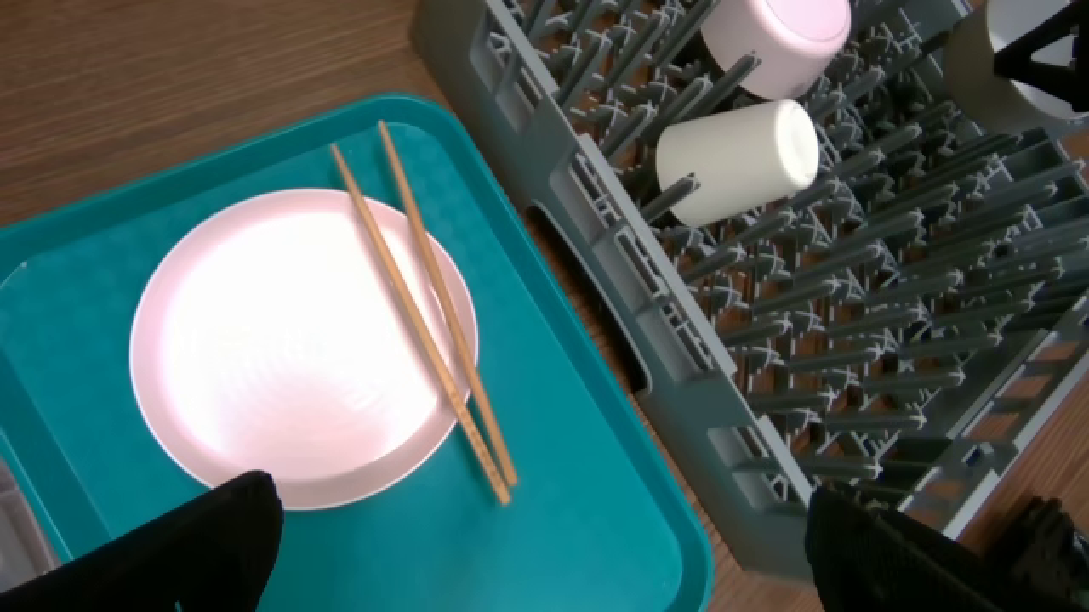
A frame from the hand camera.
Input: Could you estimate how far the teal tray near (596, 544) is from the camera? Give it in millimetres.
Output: 363 millimetres
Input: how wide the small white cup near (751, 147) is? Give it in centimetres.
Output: 6.3 centimetres
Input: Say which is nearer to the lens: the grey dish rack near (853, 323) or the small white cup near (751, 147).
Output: the small white cup
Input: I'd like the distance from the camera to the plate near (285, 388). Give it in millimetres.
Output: 320 millimetres
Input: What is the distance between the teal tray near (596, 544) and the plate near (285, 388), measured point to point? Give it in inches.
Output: 8.6 inches
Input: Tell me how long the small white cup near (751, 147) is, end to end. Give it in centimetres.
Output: 10.1 centimetres
